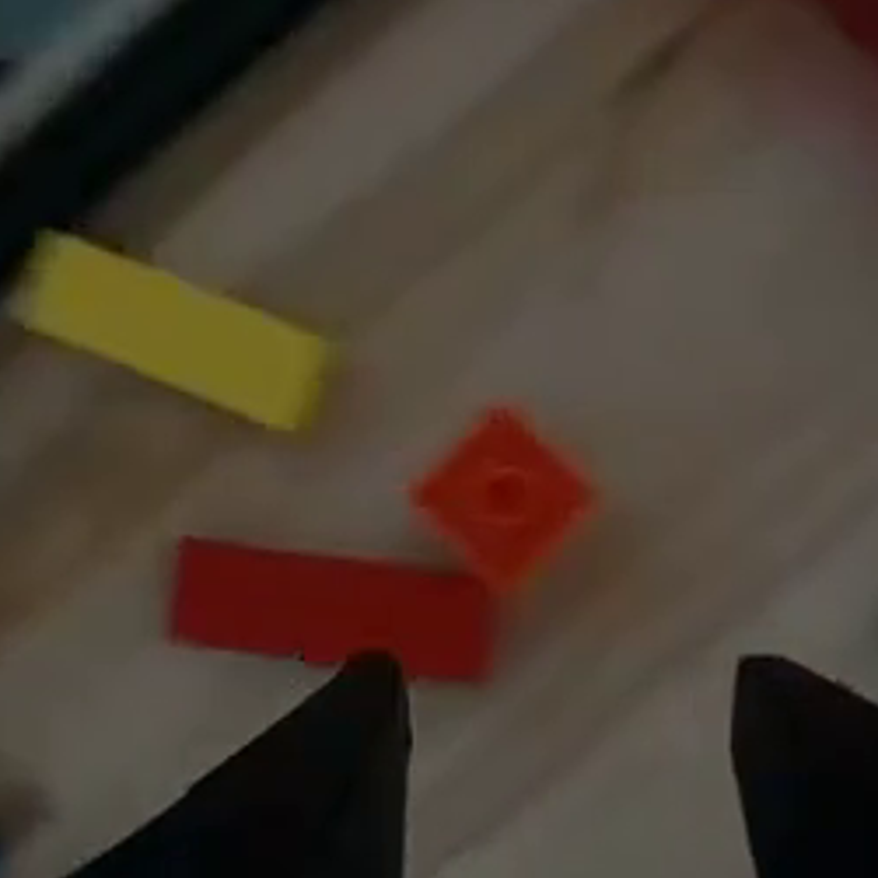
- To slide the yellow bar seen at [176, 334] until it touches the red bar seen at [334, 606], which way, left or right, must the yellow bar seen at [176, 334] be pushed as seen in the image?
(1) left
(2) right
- 2
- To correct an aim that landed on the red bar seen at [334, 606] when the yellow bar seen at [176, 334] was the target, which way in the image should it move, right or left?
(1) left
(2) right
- 1
